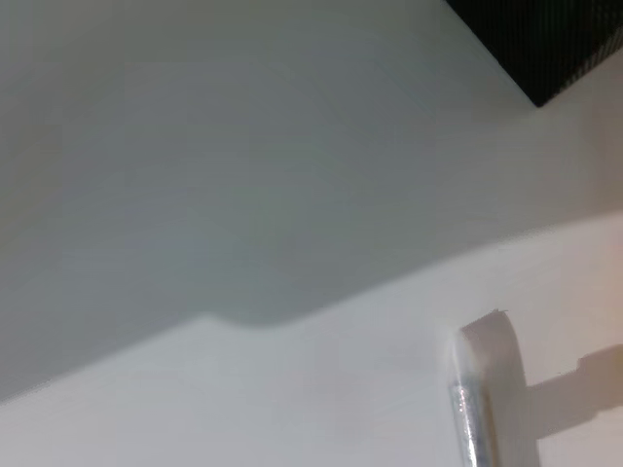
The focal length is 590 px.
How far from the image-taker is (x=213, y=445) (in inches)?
9.01

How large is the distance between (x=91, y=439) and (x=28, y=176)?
110mm

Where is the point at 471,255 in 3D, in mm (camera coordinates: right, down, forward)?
(64, 9, 244)

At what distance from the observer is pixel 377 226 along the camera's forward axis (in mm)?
246

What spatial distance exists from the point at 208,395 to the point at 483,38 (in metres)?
0.187

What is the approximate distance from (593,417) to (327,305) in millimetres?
113

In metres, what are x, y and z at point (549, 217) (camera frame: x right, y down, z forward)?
(0.097, -0.007, 0.248)

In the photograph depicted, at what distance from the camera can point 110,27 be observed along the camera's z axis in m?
0.263

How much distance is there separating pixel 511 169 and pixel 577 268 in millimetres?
49

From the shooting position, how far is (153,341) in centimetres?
23.6

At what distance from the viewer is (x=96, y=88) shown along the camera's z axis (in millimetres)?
257

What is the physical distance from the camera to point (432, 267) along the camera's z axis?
243 mm

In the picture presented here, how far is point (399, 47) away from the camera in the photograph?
0.262 m

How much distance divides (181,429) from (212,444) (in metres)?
0.013

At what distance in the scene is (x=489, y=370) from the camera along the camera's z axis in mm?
236

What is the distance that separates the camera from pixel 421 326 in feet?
0.783

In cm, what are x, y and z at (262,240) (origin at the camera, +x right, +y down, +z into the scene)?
(-2.3, 0.3, 24.5)

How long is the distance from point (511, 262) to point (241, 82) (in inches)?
5.43
